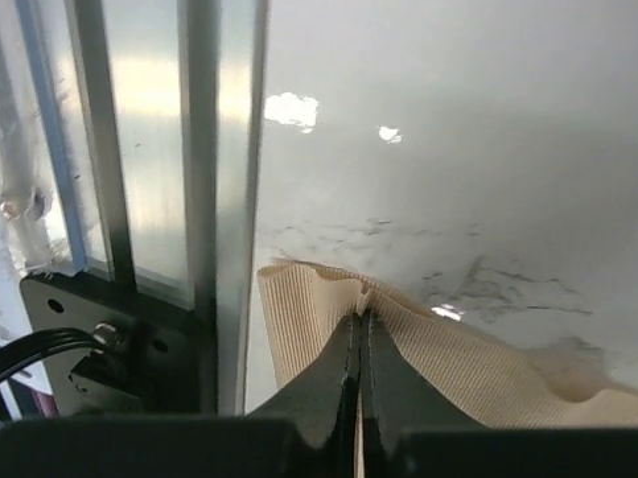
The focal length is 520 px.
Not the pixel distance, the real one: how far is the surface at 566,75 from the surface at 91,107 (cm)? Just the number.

11.7

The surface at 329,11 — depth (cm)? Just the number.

10.8

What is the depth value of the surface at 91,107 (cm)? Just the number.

14.4

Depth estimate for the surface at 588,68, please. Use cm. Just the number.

9.5

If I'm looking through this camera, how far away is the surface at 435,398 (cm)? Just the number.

8.6

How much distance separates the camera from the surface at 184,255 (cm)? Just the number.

16.3

